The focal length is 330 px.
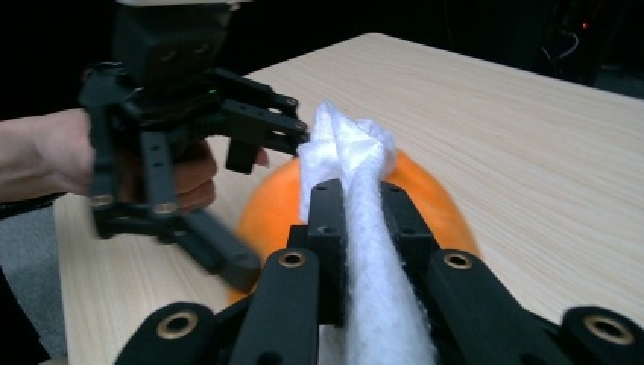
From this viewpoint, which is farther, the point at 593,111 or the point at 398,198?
the point at 593,111

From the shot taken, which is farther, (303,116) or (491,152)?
(303,116)

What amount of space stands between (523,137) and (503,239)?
0.509ft

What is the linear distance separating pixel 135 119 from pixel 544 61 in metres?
1.795

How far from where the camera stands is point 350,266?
7.6 cm

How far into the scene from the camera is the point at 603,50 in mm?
1277

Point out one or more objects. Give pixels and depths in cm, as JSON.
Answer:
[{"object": "bunched white wipe", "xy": [357, 199], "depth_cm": 9.2}]

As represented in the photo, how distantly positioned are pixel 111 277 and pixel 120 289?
18mm

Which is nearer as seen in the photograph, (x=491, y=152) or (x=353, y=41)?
(x=491, y=152)

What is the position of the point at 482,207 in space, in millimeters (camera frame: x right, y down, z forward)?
(138, 22, 283)

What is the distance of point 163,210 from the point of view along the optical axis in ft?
0.435

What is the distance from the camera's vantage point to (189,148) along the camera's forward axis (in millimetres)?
202

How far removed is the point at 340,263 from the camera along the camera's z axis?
7.4cm

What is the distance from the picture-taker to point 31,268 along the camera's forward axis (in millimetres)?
1159

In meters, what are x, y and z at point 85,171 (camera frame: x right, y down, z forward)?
(-0.131, -0.006, 0.183)

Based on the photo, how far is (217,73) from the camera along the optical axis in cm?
19.1

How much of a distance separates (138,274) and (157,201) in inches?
6.55

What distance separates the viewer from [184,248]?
13.6 centimetres
